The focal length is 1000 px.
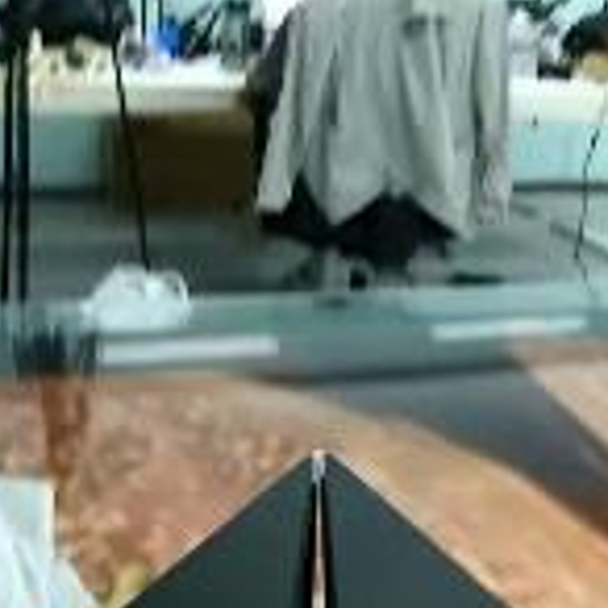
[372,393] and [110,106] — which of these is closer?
[372,393]

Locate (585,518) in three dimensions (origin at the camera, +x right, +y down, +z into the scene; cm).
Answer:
(19.1, 14.6, 67.2)

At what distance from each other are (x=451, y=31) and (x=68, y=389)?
1552 millimetres

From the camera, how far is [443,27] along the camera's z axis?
6.930 ft

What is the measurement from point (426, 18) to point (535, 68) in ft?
3.40

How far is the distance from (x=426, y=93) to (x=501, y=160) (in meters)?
0.27

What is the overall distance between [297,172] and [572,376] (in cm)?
135.7

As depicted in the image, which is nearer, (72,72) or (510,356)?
(510,356)

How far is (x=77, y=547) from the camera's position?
0.61 meters

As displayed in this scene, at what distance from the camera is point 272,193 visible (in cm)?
213.2

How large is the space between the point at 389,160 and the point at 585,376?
4.445ft

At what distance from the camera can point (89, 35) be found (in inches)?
100.50

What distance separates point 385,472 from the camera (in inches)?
28.19

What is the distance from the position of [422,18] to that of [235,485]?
1.58 meters

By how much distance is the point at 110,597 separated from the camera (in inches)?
22.36

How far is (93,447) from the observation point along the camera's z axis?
0.73 m

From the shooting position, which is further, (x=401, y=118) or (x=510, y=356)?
(x=401, y=118)

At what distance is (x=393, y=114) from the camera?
216.4cm

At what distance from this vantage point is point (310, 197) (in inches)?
87.41

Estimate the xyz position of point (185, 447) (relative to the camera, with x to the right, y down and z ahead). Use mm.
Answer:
(-88, 106, 737)

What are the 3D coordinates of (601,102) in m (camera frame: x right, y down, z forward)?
(0.849, -0.576, 2.863)
